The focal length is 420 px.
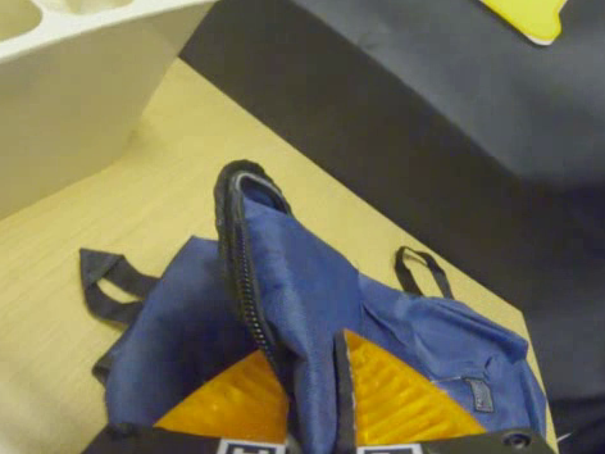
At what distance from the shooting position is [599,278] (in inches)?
22.31

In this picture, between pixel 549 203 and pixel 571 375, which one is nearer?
pixel 549 203

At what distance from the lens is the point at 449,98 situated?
51.6 centimetres

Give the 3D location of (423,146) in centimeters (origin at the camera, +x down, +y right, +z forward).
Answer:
(-12.5, 16.9, 55.8)

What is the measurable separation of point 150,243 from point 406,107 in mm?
397

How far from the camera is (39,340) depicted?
196mm

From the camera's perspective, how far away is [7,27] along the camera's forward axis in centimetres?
16.9

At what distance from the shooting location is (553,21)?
43.2 cm

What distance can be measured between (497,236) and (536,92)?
0.824ft

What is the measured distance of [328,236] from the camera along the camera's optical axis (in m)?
0.48

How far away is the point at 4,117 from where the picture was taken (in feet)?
0.56

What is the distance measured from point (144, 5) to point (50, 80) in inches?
3.03

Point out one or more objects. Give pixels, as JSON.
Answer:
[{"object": "blue schoolbag", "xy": [301, 300]}]

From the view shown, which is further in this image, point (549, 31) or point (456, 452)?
point (549, 31)

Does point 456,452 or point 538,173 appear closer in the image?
point 456,452

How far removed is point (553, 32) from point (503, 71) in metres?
0.10

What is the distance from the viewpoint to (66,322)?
21.5 centimetres

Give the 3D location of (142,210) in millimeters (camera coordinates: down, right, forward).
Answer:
(-13, -131, 329)
